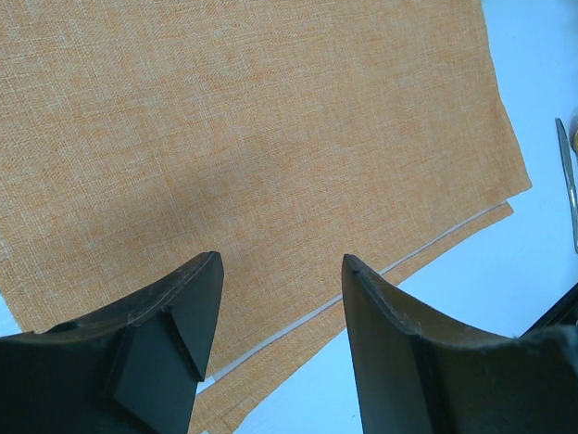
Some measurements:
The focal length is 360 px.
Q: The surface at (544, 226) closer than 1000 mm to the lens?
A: yes
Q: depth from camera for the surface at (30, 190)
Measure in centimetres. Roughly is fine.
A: The camera is 22 cm from the surface at (30, 190).
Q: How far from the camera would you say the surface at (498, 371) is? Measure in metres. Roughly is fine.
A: About 0.04 m.
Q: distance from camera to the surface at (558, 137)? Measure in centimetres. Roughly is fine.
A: Roughly 46 cm from the viewpoint.
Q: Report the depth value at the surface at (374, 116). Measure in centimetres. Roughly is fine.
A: Approximately 33 cm.
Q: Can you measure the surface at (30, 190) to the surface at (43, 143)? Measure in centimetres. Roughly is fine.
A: It comes to 3 cm.
